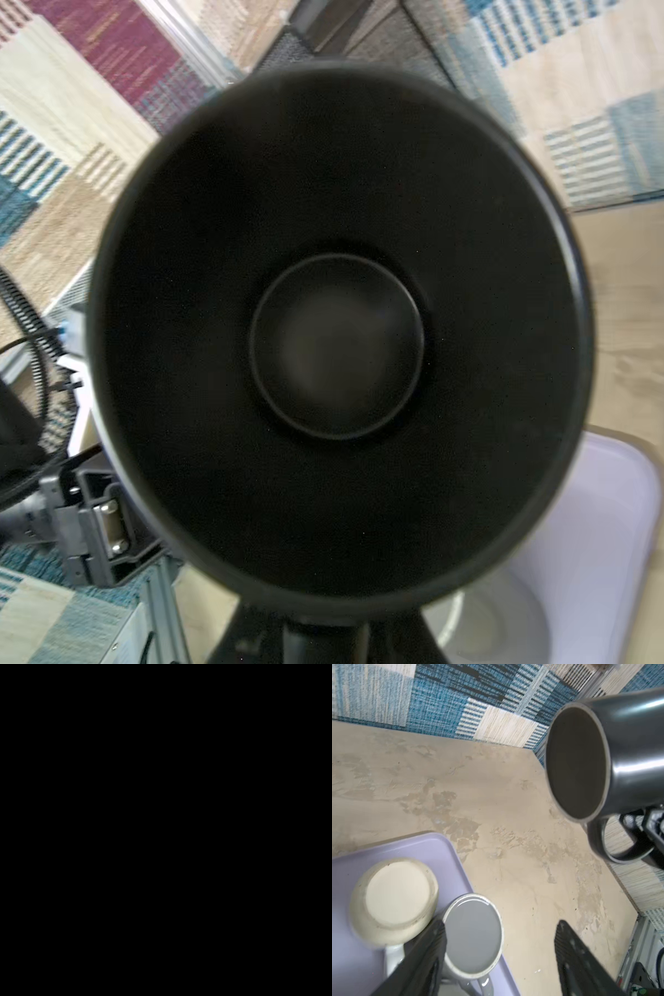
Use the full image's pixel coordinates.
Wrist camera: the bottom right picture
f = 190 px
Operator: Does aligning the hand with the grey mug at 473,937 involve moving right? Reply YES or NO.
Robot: NO
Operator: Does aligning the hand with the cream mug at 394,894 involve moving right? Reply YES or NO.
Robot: NO
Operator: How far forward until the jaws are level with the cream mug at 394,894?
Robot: 82 millimetres
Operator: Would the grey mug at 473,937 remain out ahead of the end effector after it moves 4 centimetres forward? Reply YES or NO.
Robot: YES
